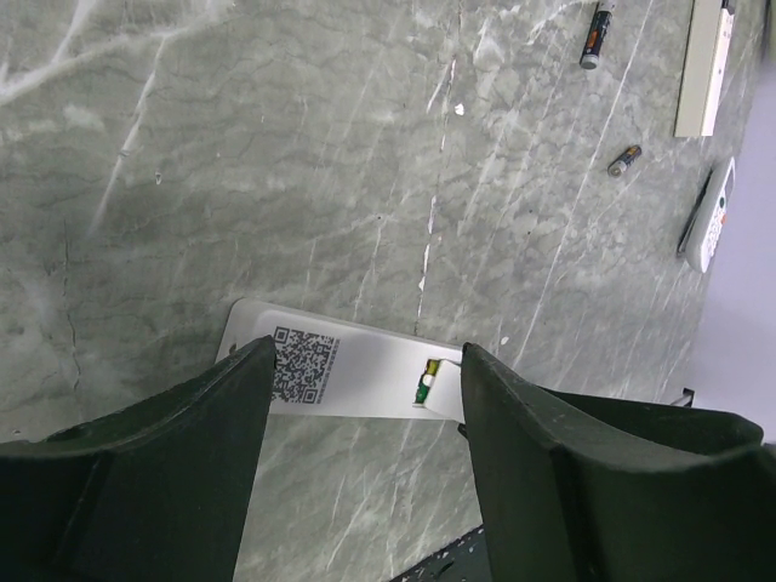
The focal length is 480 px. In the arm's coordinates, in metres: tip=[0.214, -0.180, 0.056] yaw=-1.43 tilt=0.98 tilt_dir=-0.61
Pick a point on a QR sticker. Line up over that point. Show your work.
QR sticker: at (306, 354)
Going straight down, the gripper lands at: (304, 326)
Error right in the image ≈ 0.000 m
Error up in the image ≈ -0.010 m
Image right, in the arm's axes = (cos(yaw), sin(yaw)) = (cos(-1.43), sin(-1.43)) = (0.140, -0.990)
Image up, in the arm's axes = (-sin(yaw), cos(yaw)) = (0.990, 0.140)
Move = error right × image right + error up × image up = 0.000 × (0.140, -0.990) + (-0.010) × (0.990, 0.140) = (-0.010, -0.001) m
Target = tip + move = (0.214, -0.180) + (-0.010, -0.001) = (0.204, -0.181) m
Distance to move = √((-0.010)² + (-0.001)²) = 0.010 m
Lined up before moving (within 0.02 m)? 0.010 < 0.02, so yes
